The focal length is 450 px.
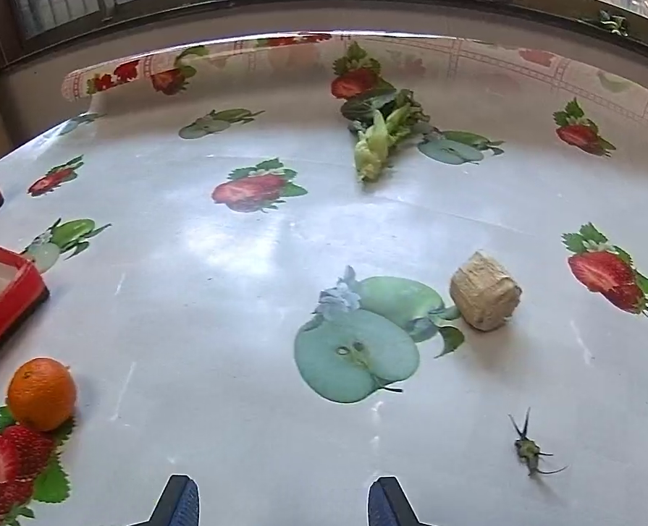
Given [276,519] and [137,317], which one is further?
[137,317]

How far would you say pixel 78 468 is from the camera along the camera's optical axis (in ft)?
0.528

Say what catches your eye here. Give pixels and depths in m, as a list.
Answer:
- leafy vegetable [376,137]: 0.349 m
- tan block [484,298]: 0.201 m

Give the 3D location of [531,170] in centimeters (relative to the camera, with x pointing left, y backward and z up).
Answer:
(-18.4, -36.6, 9.2)

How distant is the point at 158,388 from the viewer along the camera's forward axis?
0.642 feet

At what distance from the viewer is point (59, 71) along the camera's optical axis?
1524 mm

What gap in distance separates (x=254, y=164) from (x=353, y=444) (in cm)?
27.7

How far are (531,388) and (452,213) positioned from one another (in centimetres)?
14.9

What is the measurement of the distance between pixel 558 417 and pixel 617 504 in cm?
5.0

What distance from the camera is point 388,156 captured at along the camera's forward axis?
1.245 ft

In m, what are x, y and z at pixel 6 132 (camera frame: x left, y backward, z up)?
(1.418, -1.643, 0.712)

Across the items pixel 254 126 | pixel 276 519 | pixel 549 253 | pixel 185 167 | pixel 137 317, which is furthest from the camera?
pixel 254 126

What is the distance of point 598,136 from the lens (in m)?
0.436

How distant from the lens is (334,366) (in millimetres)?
203

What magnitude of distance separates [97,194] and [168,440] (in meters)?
0.290

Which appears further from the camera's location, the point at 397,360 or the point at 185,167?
the point at 185,167

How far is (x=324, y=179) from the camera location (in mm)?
349

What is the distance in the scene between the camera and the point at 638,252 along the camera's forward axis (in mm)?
275
